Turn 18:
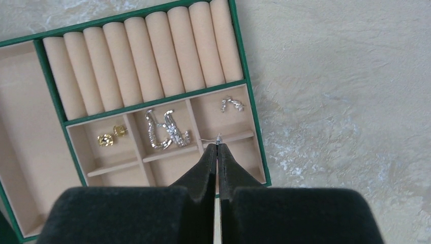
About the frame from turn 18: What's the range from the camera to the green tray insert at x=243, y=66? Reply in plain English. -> The green tray insert at x=243, y=66 lies at roughly 0.169 m from the camera.
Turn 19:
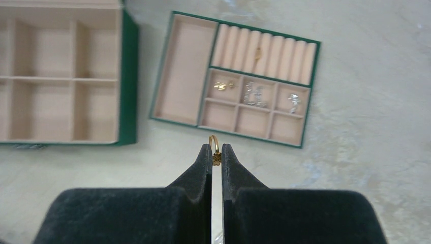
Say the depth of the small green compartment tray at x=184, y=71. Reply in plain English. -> The scene depth at the small green compartment tray at x=184, y=71 is 0.321 m.
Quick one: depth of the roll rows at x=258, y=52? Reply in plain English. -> From the viewpoint of this photo, the roll rows at x=258, y=52 are 0.310 m away.
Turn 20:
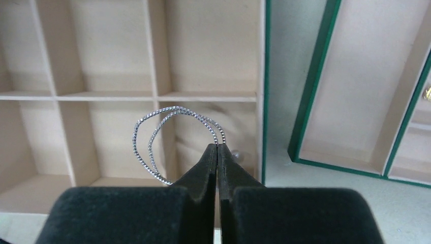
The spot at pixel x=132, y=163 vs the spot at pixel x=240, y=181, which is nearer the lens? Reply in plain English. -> In this photo, of the spot at pixel x=132, y=163 and the spot at pixel x=240, y=181, the one closer to the camera is the spot at pixel x=240, y=181.
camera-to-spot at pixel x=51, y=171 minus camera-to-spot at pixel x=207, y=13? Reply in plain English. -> In this image, the spot at pixel x=51, y=171 is behind the spot at pixel x=207, y=13 by roughly 0.058 m.
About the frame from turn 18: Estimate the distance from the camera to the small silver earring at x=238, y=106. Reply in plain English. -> Seen from the camera, the small silver earring at x=238, y=106 lies at a depth of 0.188 m.
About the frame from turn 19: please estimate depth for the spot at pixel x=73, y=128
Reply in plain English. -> The camera is separated from the spot at pixel x=73, y=128 by 0.287 m.
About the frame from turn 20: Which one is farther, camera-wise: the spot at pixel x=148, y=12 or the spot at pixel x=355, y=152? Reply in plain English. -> Looking at the spot at pixel x=148, y=12 and the spot at pixel x=355, y=152, the one further back is the spot at pixel x=355, y=152.
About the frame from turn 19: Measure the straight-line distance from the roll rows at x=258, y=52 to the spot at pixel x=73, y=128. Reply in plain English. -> The distance from the roll rows at x=258, y=52 to the spot at pixel x=73, y=128 is 0.269 m.
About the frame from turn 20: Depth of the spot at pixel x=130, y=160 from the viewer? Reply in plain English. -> The estimated depth of the spot at pixel x=130, y=160 from the camera is 0.207 m.
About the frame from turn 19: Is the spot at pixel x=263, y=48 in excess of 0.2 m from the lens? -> Yes
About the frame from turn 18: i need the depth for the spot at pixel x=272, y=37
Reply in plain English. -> The camera sees the spot at pixel x=272, y=37 at a depth of 0.186 m.
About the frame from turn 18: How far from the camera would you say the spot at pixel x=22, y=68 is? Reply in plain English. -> From the lens, the spot at pixel x=22, y=68 is about 0.178 m away.
